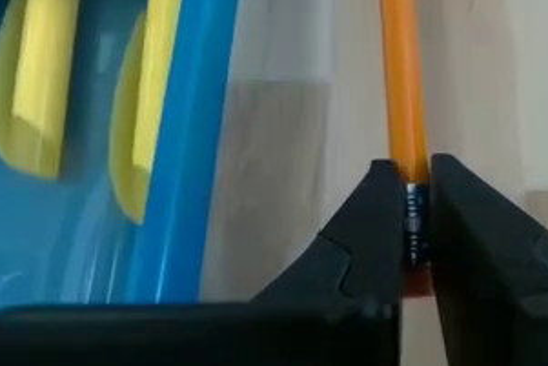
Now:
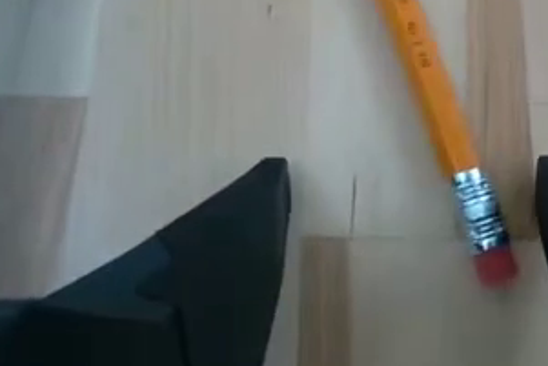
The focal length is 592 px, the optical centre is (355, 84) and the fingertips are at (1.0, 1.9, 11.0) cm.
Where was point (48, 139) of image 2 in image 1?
[299, 117]
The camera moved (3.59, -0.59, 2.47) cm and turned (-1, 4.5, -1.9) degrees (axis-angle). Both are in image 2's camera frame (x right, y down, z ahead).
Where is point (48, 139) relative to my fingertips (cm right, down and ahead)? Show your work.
In image 1: (299, 117)
Lens distortion: small
With the camera's turn undone = (299, 117) rotated by (1, -4.5, 1.9) degrees = (251, 104)
Disparity in x = 251 - 48 = 203 px
Pixels from centre = 251 - 355 = -104 px
Depth = (focal length * move right - pixels from centre * move ahead) / disparity = (592 * 3.59 - (-104) * 2.47) / 203 = (2125.28 - (-256.88)) / 203 = 2382.16 / 203 = 11.7 cm
Right of the camera = (x - centre x) * depth / focal length = (48 - 355) * 11.7 / 592 = -6.1 cm
Down from the camera = (y - centre y) * depth / focal length = (139 - 84) * 11.7 / 592 = 1.1 cm
From the fingertips = (right, down, depth) - fingertips = (-6.1, 1.1, 11.7) - (1.0, 1.9, 11.0) = (-7.1, -0.8, 0.7) cm
Between the fingers? no
